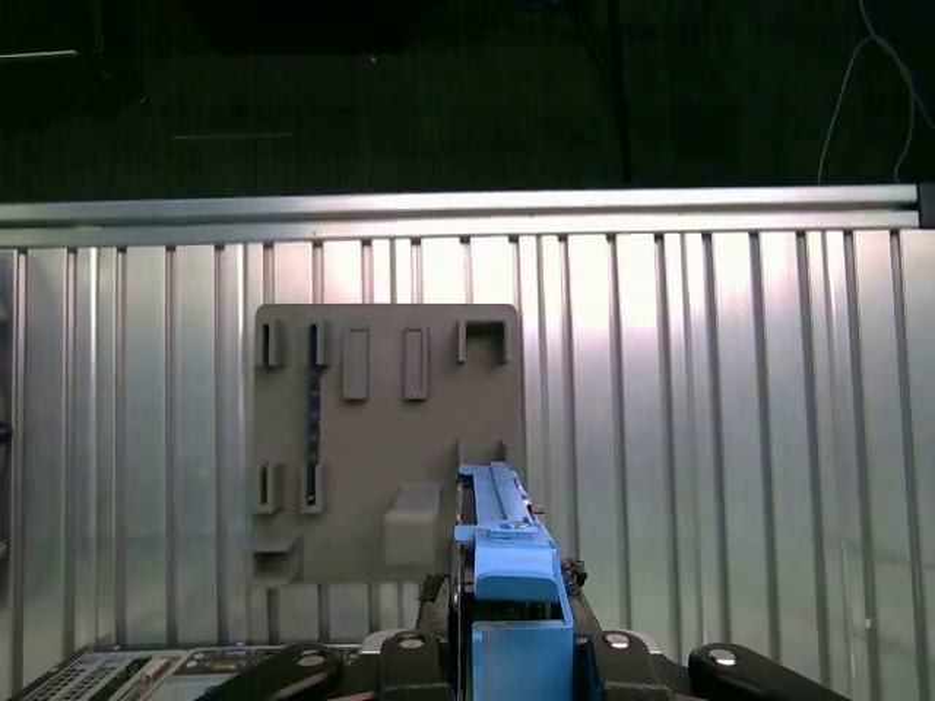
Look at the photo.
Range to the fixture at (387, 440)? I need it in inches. 17.7 inches.
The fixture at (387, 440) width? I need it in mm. 213 millimetres.
